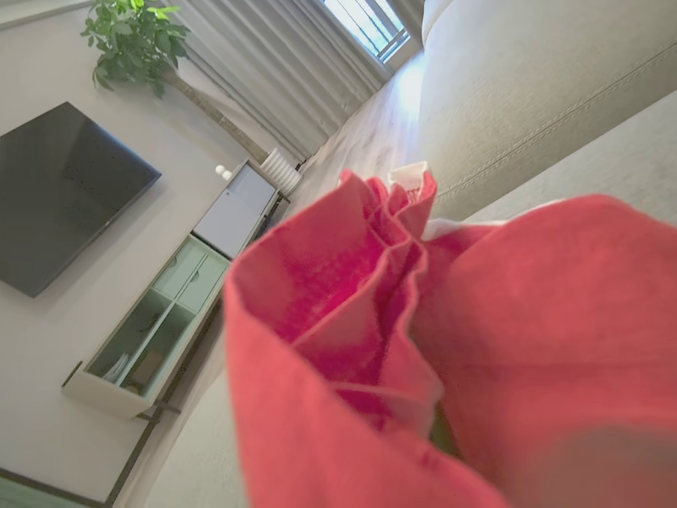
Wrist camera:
The spot at column 191, row 478 is how far from the camera? Use meters.

0.36

Depth check: which is nearer the camera, the spot at column 32, row 117 or the spot at column 36, row 346?

spot at column 36, row 346

Where along the depth axis is the spot at column 10, row 191, counting from the camera? Use meters.

1.98

Looking at this photo, what's the depth of the spot at column 25, row 217? Use meters.

1.97

Which sits closer to the camera, the spot at column 60, row 44 or the spot at column 73, row 365, in this frame?

spot at column 73, row 365

